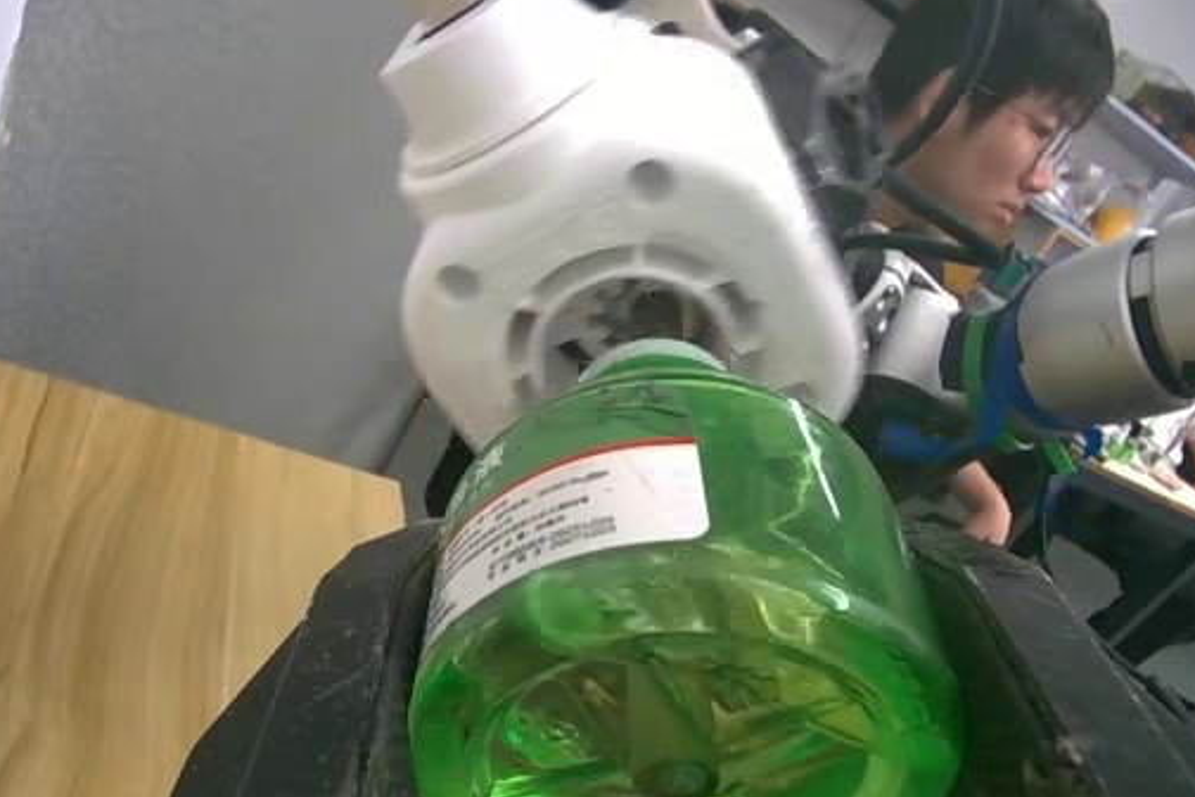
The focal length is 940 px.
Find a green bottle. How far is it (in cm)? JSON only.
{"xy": [686, 698], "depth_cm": 6.9}
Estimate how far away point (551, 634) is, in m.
0.065
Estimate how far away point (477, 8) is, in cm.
10.9
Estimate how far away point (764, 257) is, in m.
0.113
